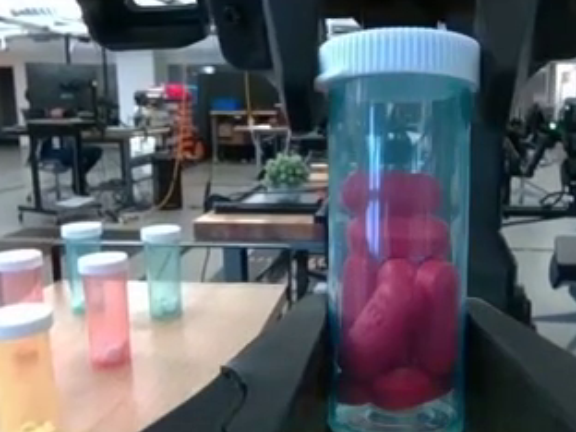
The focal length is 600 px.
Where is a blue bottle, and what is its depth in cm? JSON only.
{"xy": [399, 80], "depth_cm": 9.5}
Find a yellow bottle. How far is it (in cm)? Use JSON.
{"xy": [17, 325], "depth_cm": 23.4}
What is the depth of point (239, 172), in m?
5.08
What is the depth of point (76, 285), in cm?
41.6
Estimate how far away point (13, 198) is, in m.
5.18
